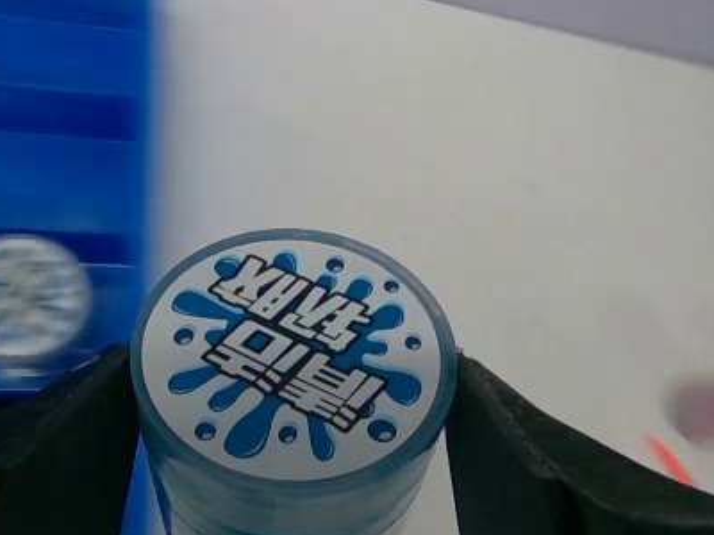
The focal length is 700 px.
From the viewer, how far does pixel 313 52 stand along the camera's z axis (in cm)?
51.4

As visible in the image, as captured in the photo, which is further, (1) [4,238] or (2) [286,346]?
(1) [4,238]

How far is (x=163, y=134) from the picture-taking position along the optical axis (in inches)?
18.06

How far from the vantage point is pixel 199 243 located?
446mm

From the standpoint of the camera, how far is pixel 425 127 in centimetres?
52.7

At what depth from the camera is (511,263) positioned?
1.702ft

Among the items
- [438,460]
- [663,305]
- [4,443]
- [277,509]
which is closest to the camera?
[4,443]

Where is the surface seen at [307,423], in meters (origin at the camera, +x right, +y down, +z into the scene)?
(-0.009, 0.028, 0.126)

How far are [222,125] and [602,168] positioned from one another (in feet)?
0.996

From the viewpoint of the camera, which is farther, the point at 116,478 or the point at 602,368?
the point at 602,368

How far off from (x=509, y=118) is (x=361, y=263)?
17.05 inches

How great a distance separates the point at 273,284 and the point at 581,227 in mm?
444

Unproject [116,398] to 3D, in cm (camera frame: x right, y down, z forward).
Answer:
(-4.3, 2.4, 12.4)

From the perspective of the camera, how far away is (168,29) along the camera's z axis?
1.580ft

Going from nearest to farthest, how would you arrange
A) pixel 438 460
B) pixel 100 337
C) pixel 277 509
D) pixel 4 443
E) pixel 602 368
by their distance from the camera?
pixel 4 443, pixel 277 509, pixel 100 337, pixel 438 460, pixel 602 368

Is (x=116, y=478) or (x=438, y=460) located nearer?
(x=116, y=478)

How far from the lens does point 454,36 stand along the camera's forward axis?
22.05 inches

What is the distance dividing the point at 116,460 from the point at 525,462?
0.246 feet

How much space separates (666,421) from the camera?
0.523 metres

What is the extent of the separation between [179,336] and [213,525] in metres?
0.037

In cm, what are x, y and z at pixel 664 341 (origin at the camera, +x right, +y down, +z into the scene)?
(23.4, 5.7, 54.3)

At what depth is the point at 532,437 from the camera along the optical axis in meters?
0.096

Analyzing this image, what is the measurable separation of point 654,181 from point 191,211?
0.376m
